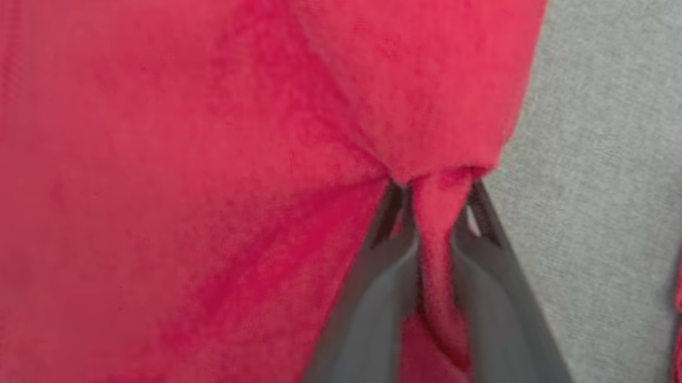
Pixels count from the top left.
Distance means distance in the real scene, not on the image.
Any idea how far point column 141, row 277 is from point column 548, row 112? Answer in a sentence.
Point column 141, row 277 and point column 548, row 112 are 0.156 m apart.

Who's farther from the camera here, point column 582, row 212 or point column 141, row 277? Answer in a sentence.
In terms of distance to the camera, between point column 582, row 212 and point column 141, row 277 the larger belongs to point column 582, row 212.

distance camera point column 570, row 61
Answer in a sentence.
Looking through the camera, point column 570, row 61 is about 0.182 m away.

How far does the camera sit from point column 591, row 178? Answer in a sentence.
The distance from the camera to point column 591, row 178 comes out to 0.180 m.

Estimate the camera's range to point column 548, row 112. Answer in a sentence.
From the lens, point column 548, row 112 is about 0.180 m away.

Find the depth of point column 153, row 254. Answer in a sentence.
The distance from the camera to point column 153, row 254 comes out to 0.130 m.

So how far away from us is point column 595, row 21 in this picture? Answer in a sentence.
The range from the camera to point column 595, row 21 is 0.185 m.

